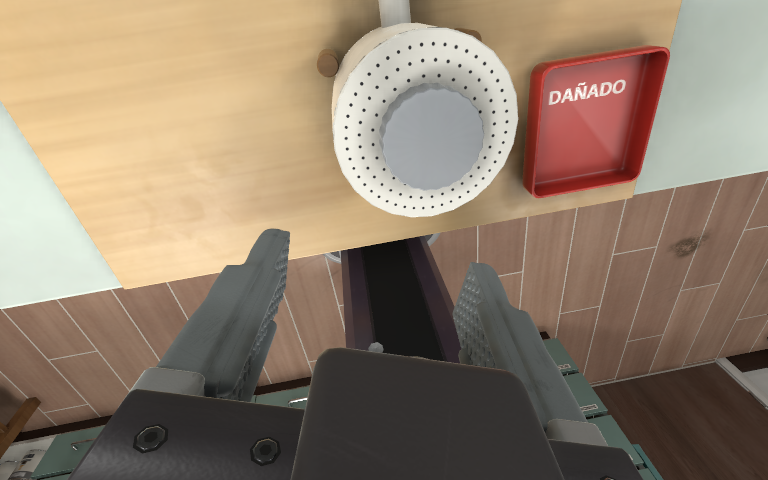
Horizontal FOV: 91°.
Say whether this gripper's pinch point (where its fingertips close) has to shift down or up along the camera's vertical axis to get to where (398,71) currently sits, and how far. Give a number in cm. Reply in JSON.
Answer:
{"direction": "up", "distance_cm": 10.7}

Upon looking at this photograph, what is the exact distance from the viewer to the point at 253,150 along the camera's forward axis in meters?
0.332

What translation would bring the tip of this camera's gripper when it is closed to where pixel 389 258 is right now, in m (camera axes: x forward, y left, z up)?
(0.817, -0.017, -0.033)

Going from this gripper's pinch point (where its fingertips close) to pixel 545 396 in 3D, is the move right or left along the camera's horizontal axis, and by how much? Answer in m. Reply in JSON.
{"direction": "right", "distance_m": 0.044}

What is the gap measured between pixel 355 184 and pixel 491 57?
10.7 centimetres

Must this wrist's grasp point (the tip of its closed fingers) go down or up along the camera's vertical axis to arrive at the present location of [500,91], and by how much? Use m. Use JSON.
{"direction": "up", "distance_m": 0.101}

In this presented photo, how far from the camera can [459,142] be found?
217 mm

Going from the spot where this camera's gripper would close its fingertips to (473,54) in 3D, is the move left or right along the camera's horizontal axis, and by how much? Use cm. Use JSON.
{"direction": "right", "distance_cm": 5.3}

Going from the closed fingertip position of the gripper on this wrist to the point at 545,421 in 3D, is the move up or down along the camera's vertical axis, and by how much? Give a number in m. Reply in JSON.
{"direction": "down", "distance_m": 0.029}

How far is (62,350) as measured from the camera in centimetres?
152.1

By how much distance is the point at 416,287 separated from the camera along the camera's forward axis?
86.5 centimetres

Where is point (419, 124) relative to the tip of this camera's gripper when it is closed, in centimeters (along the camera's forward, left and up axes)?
(5.1, -2.3, 7.8)

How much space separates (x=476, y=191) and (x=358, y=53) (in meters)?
0.114

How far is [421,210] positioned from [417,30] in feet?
0.351

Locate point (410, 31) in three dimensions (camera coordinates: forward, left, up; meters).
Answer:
(0.199, -0.014, 0.110)

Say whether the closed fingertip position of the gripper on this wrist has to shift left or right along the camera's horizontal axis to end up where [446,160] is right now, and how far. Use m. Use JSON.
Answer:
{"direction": "right", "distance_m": 0.040}

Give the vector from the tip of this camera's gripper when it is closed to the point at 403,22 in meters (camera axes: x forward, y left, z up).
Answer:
(0.102, -0.017, 0.164)

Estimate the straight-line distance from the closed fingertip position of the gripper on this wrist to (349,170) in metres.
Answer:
0.097

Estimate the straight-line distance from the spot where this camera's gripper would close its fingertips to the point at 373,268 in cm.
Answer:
79.2

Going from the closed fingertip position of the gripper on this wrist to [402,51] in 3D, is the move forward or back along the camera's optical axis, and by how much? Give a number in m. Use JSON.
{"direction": "forward", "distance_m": 0.045}
